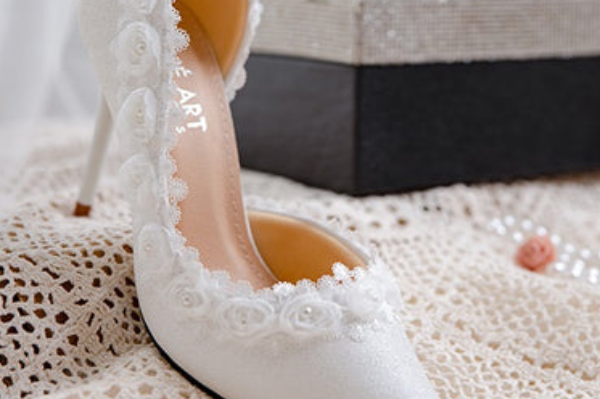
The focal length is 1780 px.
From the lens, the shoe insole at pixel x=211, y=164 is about 638 millimeters away.
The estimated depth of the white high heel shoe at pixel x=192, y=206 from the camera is 623 millimeters.
